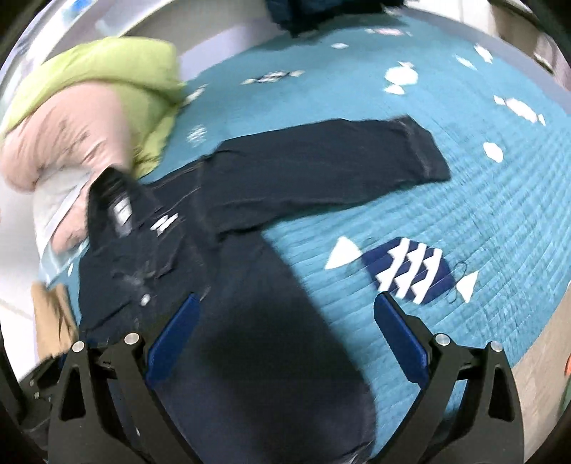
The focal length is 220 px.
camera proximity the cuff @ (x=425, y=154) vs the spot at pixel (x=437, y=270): the spot at pixel (x=437, y=270)
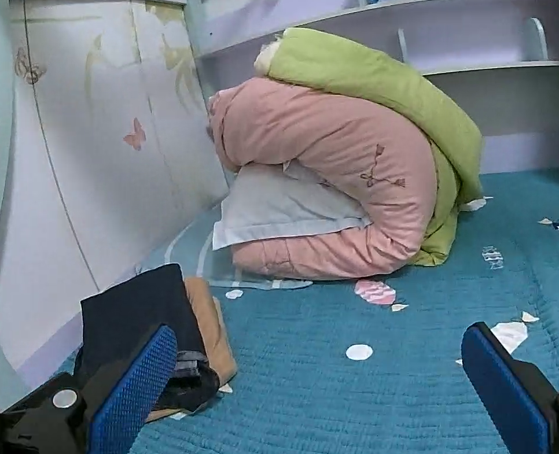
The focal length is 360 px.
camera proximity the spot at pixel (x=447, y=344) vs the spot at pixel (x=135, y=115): the spot at pixel (x=447, y=344)
